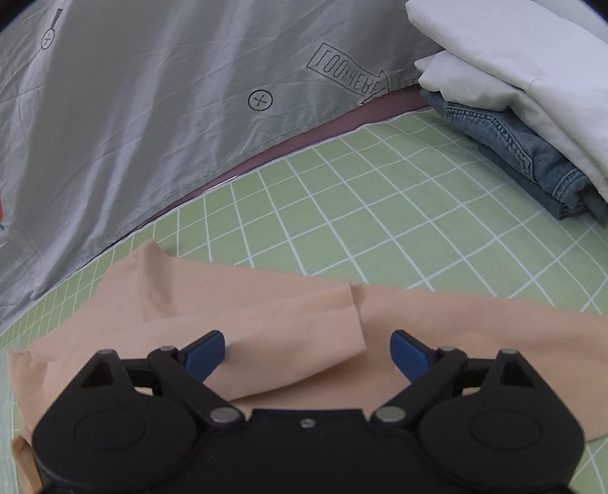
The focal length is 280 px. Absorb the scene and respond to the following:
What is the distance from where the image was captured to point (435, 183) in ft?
0.82

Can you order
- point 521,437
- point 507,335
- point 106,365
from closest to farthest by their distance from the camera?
1. point 521,437
2. point 106,365
3. point 507,335

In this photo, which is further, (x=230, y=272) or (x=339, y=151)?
(x=339, y=151)

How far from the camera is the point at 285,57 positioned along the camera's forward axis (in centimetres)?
26.2

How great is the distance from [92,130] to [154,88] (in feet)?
0.32

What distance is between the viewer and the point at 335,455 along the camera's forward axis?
0.146 ft

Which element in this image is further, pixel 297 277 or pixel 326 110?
pixel 326 110

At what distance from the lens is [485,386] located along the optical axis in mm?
61

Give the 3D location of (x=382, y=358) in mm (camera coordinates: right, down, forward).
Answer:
(44, 58, 162)

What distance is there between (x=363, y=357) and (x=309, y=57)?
1.041ft

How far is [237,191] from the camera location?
32.0 centimetres

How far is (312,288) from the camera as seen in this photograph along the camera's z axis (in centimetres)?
21.0

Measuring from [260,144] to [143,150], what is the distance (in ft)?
0.50

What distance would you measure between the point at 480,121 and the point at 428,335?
0.21 metres

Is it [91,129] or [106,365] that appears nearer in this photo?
[106,365]

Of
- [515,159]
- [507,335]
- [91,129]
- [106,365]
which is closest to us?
[106,365]

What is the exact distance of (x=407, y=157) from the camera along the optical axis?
28.4 centimetres

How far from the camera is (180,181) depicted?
0.33 metres

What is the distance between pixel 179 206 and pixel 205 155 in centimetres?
7.6

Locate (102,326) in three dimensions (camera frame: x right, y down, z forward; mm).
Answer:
(-220, 66, 234)

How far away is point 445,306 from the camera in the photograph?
0.566 ft

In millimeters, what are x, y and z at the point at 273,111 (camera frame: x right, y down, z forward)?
(-45, -184, 305)

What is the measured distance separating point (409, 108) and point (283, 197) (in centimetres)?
24.1
